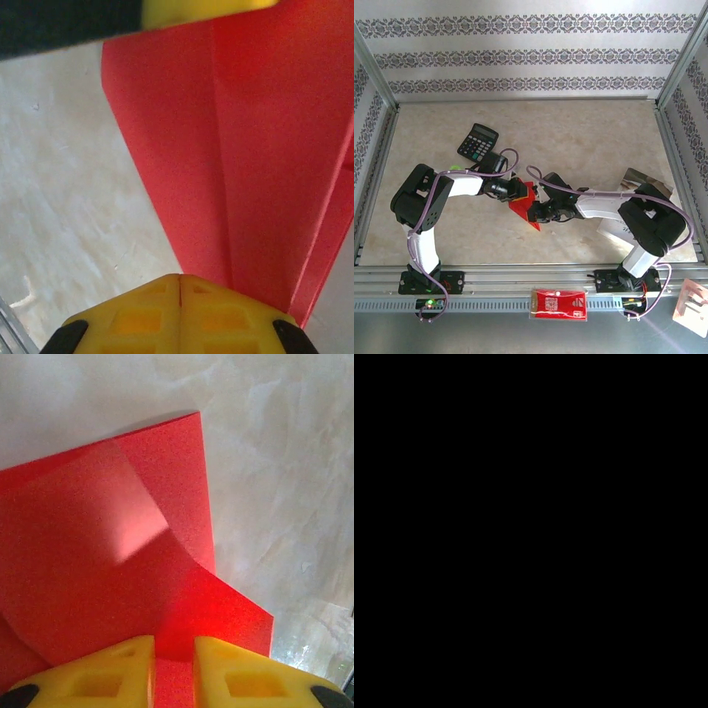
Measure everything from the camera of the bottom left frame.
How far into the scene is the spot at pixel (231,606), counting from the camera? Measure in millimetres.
Approx. 116 millimetres
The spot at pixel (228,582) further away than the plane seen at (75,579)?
Yes
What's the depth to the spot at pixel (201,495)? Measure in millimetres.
Approx. 95 millimetres
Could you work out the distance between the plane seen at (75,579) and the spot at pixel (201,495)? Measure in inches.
Approx. 1.7 inches
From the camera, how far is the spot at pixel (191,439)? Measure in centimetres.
Approx. 8.7 centimetres
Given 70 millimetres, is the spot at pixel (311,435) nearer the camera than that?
No
